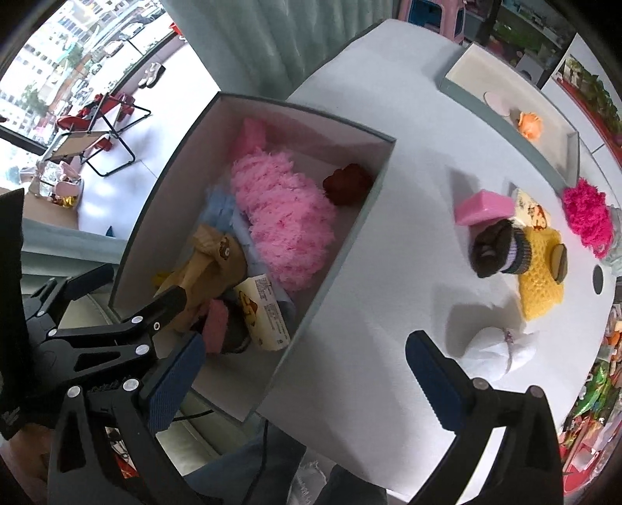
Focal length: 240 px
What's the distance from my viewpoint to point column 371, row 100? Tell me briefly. The camera is 26.6 cm from point column 371, row 100.
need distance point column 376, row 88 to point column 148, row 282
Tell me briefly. About 40.6 cm.
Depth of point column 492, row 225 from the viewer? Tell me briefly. The camera is 19.2 cm from point column 492, row 225.
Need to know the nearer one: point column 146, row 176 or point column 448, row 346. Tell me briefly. I'd say point column 448, row 346.
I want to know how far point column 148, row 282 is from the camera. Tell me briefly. 24.8 cm.
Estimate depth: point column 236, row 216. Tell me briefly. Somewhere near 24.7 cm.
